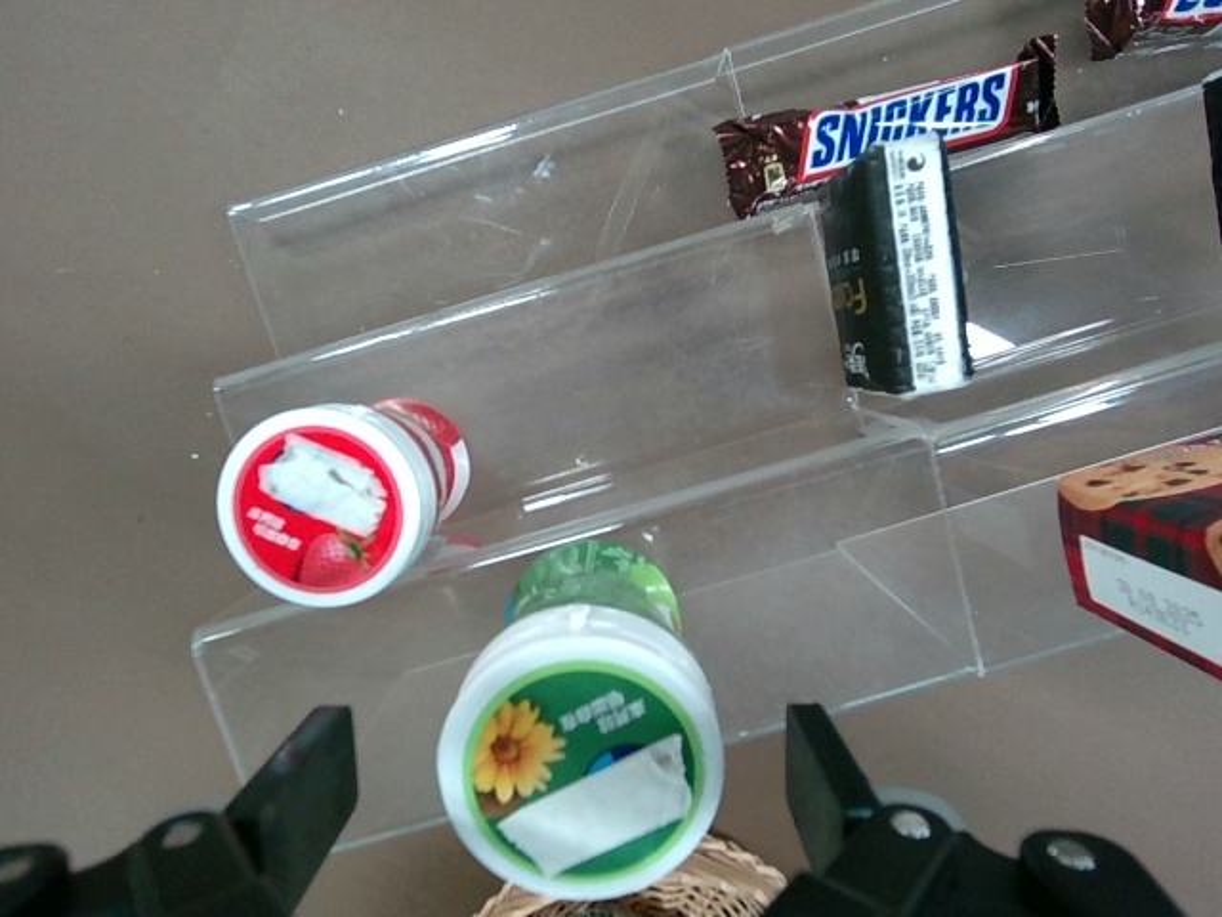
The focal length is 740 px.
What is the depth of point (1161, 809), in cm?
39.1
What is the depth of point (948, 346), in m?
0.220
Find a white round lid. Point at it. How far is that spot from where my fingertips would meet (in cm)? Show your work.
Where the fingertips would meet: pixel (573, 712), depth ≈ 15.5 cm
White round lid: pixel (325, 491), depth ≈ 19.2 cm
Ahead = object depth − fingertip depth = 19.2 − 15.5 = 3.7 cm
Right of the fingertips ≈ -6.7 cm
Down from the fingertips ≈ -4.5 cm
Total distance = √(ahead² + right² + down²) = √(3.7² + (-6.7)² + (-4.5)²) = 8.9 cm
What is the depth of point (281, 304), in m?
0.357
